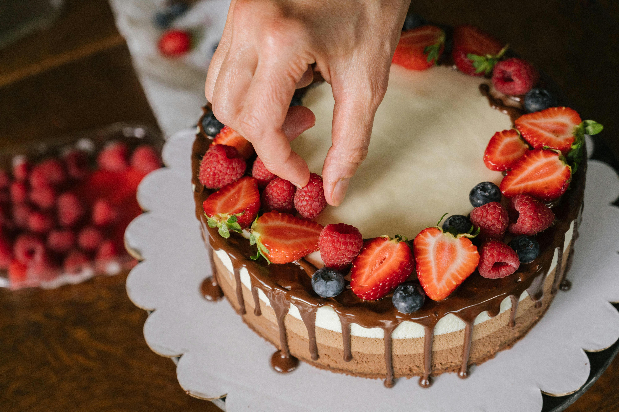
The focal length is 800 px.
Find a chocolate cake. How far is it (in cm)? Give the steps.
Location: (398, 203)
Opposite edges: (262, 336), (584, 150)
Apparent span = sqrt((584 - 262)^2 + (336 - 150)^2) = 372 px
Physical span: about 19.3 cm
Distance from the camera = focal length * physical span / apparent span = 800 * 19.3 / 372 = 41.5 cm
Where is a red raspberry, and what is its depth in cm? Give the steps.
Location: (528, 215)
Opposite edges: (507, 209), (553, 222)
Apparent span = sqrt((553 - 507)^2 + (222 - 209)^2) = 48 px
Physical span: about 2.3 cm
Distance from the camera = focal length * physical span / apparent span = 800 * 2.3 / 48 = 38.3 cm
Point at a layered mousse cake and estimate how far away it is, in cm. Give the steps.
Location: (393, 215)
Opposite edges: (213, 299), (597, 126)
Apparent span = sqrt((597 - 213)^2 + (299 - 126)^2) = 421 px
Physical span: about 21.5 cm
Distance from the camera = focal length * physical span / apparent span = 800 * 21.5 / 421 = 40.9 cm
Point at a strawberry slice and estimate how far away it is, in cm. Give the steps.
Location: (443, 261)
Opposite edges: (439, 300), (447, 231)
Apparent span = sqrt((447 - 439)^2 + (300 - 231)^2) = 69 px
Physical span: about 3.2 cm
Distance from the camera = focal length * physical span / apparent span = 800 * 3.2 / 69 = 37.1 cm
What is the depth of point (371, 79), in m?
0.35
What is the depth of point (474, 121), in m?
0.45
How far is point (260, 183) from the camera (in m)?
0.42
